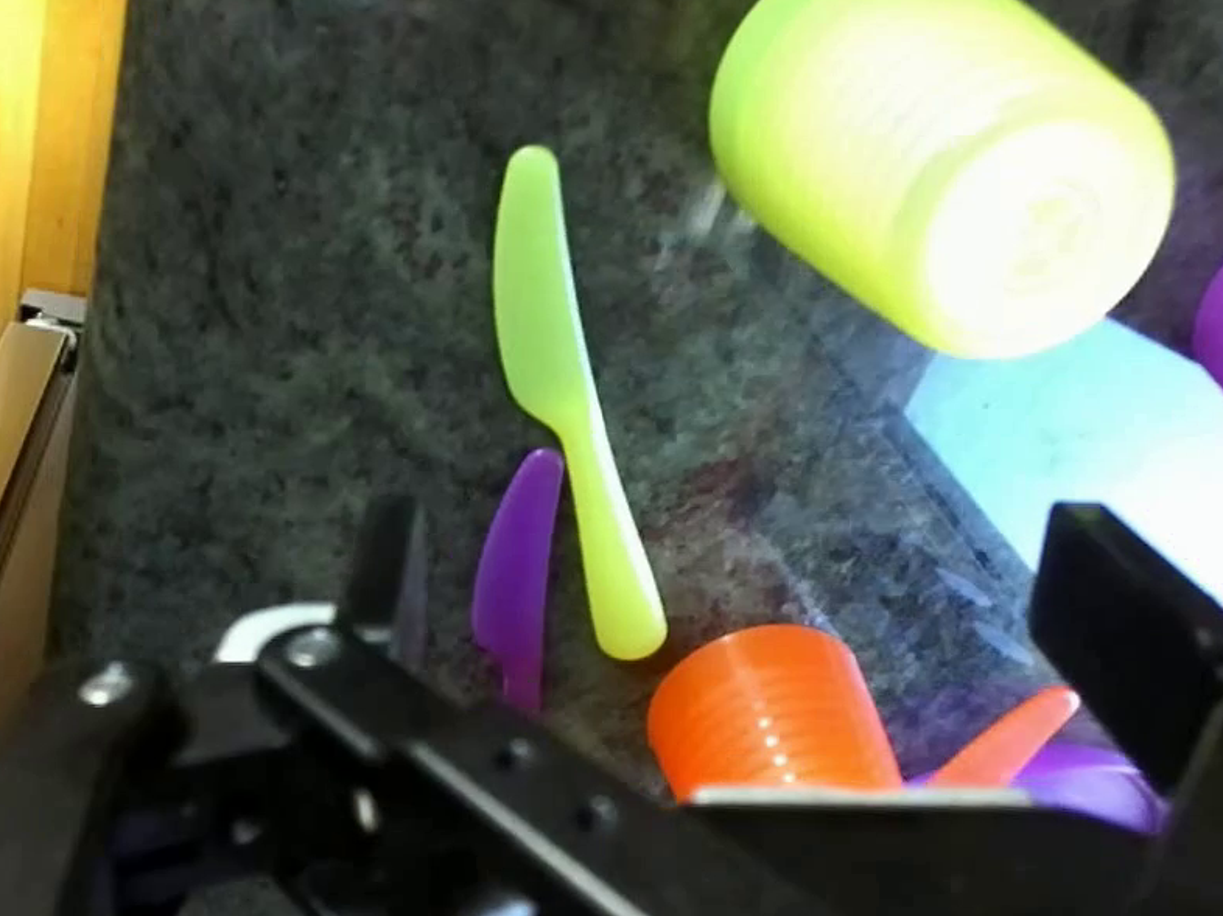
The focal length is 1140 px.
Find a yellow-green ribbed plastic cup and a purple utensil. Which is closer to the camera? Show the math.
Yellow-green ribbed plastic cup: at (942, 151), depth ≈ 20.6 cm
Purple utensil: at (512, 571), depth ≈ 34.5 cm
Depths: 20.6 < 34.5
Closer to the camera: yellow-green ribbed plastic cup
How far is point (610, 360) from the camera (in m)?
0.312
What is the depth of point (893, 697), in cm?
40.6
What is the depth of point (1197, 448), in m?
0.362
